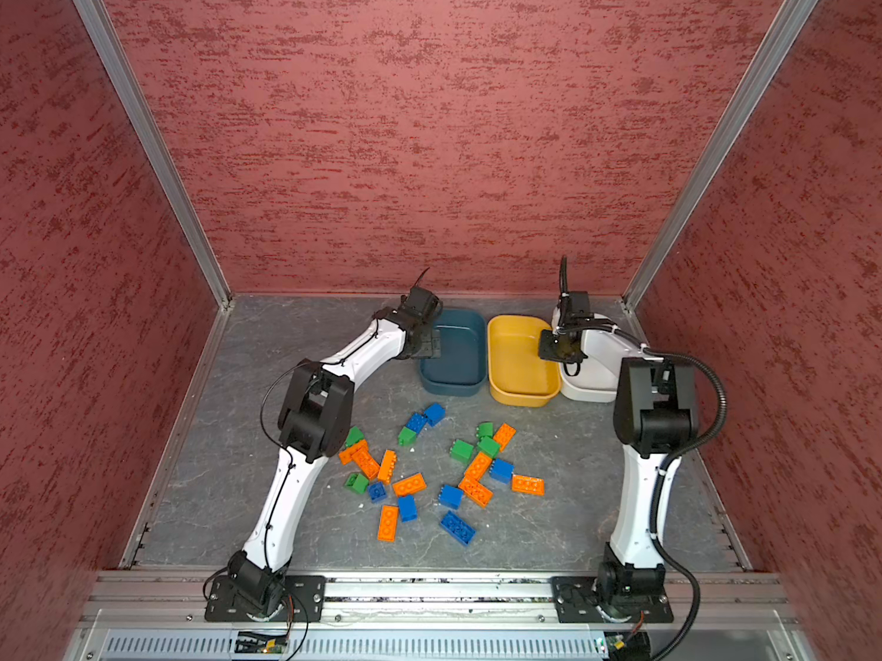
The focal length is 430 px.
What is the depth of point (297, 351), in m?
1.116
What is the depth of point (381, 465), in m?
0.892
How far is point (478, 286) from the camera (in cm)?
125.1
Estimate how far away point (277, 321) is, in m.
1.191
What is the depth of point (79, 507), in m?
0.737
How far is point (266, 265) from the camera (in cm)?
120.0
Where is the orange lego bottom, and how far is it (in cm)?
(388, 519), 84.3 cm
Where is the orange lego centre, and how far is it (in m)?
(404, 488), 0.883 m
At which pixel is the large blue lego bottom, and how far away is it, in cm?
(451, 522), 84.6 cm
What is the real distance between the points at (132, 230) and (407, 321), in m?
0.601
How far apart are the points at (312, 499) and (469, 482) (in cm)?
32.5
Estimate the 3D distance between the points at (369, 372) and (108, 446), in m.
0.529
